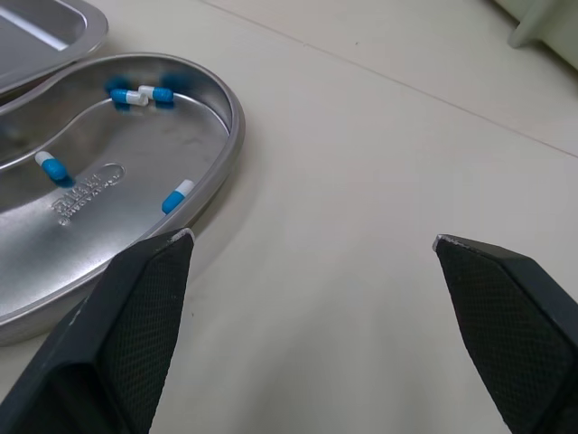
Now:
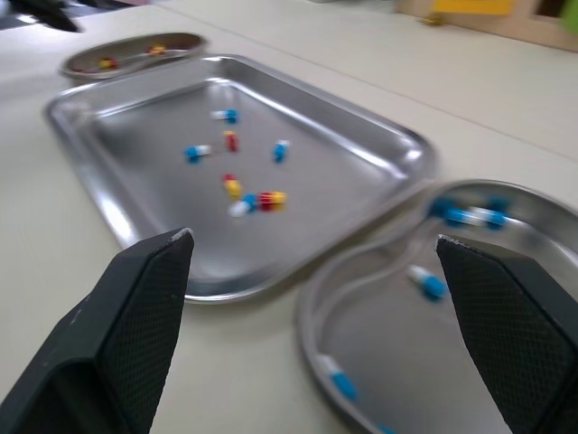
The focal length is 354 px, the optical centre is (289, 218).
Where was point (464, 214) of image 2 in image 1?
[129, 94]
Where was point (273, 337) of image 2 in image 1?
out of view
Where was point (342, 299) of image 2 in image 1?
out of view
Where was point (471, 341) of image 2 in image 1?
on the gripper
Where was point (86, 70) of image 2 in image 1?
out of view
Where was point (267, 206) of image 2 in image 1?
out of view
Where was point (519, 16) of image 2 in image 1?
out of view
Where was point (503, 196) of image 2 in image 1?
[171, 72]
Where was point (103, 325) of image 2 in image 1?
on the gripper
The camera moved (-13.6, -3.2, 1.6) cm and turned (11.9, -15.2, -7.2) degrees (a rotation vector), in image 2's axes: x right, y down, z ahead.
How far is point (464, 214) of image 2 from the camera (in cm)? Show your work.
In image 1: (129, 94)
Lens distortion: small
Corrected for the turn = (129, 94) rotated by (-11.9, 15.2, 7.2) degrees = (247, 167)
Disparity in x = 247 - 464 = -217 px
Pixels from centre = 247 - 289 = -42 px
Depth = (focal length · move right - pixels from centre · move ahead) / disparity = (354 · (-13.6) - (-42) · 1.6) / (-217) = (-4814.4 - (-67.2)) / (-217) = -4747.2 / (-217) = 21.9 cm
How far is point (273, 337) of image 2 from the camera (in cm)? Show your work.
In image 1: out of view, so can't triangulate
Estimated depth ≈ 17.2 cm
